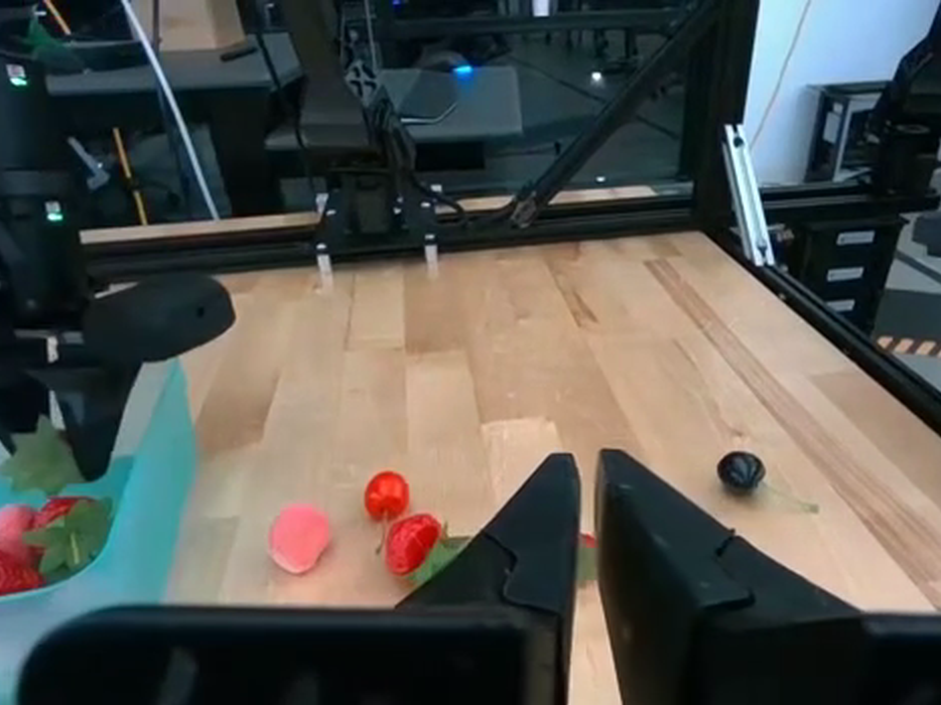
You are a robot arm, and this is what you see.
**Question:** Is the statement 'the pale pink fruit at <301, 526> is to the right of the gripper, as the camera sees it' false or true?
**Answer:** false

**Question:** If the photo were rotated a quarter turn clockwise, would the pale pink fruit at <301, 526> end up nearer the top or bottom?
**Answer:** top

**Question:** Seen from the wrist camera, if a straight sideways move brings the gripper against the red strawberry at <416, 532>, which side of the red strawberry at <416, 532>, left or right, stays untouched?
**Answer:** left

